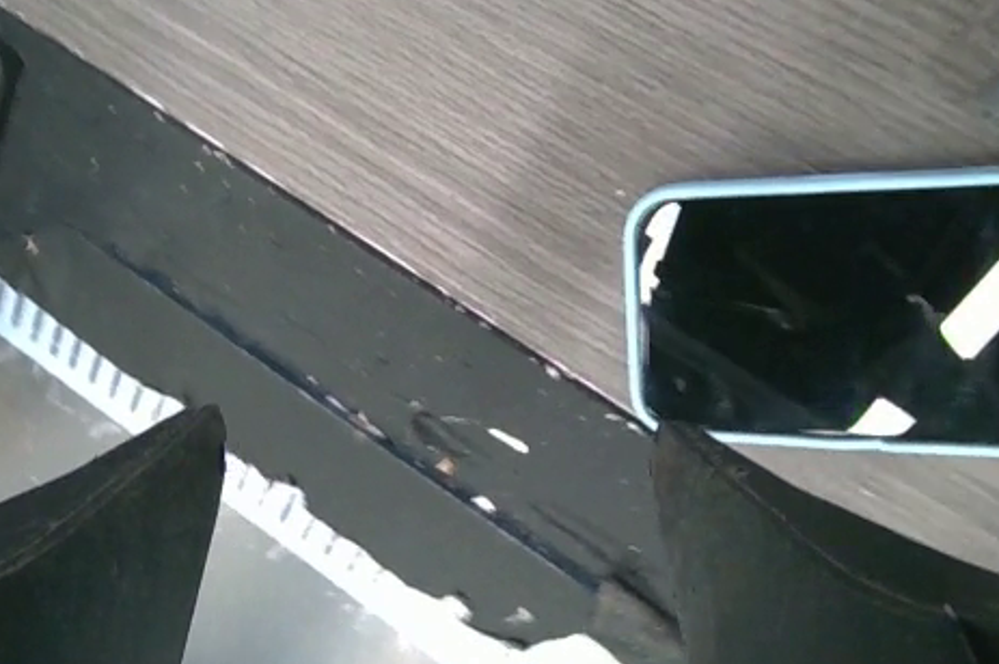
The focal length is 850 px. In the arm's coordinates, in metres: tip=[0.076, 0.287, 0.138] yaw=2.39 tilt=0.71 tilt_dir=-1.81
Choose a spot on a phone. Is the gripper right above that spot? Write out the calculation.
Phone: at (931, 311)
Spot straight below the gripper: (596, 296)
Error right in the image: about 0.090 m
Error up in the image: about 0.006 m
Image right, in the arm's axes = (cos(yaw), sin(yaw)) = (cos(2.39), sin(2.39)) = (-0.731, 0.683)
Image up, in the arm's axes = (-sin(yaw), cos(yaw)) = (-0.683, -0.731)
Move = error right * image right + error up * image up = 0.090 * (-0.731, 0.683) + 0.006 * (-0.683, -0.731) = (-0.070, 0.057) m
Goal = tip + move = (0.076, 0.287) + (-0.070, 0.057) = (0.006, 0.344) m
Distance to move = sqrt((-0.070)^2 + 0.057^2) = 0.090 m
Lined up (within 0.02 m)? 0.090 >= 0.02, so no
